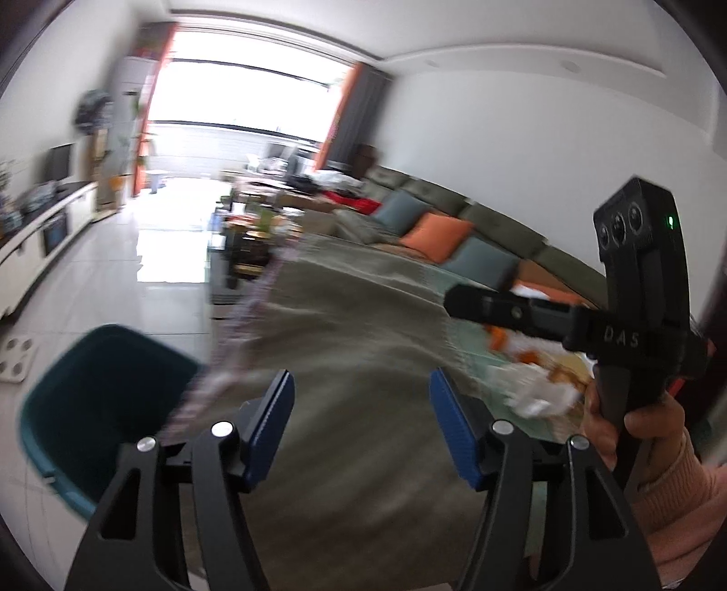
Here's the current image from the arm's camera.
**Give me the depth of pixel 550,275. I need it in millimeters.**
1422 millimeters

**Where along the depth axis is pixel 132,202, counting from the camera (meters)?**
2.27 meters

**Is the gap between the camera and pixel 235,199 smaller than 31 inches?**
No

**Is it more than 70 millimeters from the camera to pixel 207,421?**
Yes

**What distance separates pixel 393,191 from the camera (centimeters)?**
261 centimeters

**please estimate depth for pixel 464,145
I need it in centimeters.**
222 centimeters

